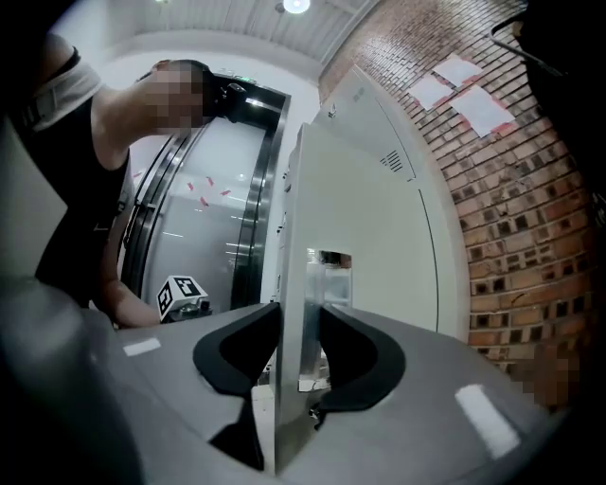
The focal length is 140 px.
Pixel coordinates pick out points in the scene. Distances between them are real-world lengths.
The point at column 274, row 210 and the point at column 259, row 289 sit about 61.6 centimetres from each other.
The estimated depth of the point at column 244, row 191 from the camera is 119.7 centimetres.
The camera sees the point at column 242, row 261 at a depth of 105.7 centimetres.
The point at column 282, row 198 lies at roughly 115.6 centimetres from the camera.
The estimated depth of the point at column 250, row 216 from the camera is 115.5 centimetres.
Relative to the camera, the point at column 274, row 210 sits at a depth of 112.7 centimetres.
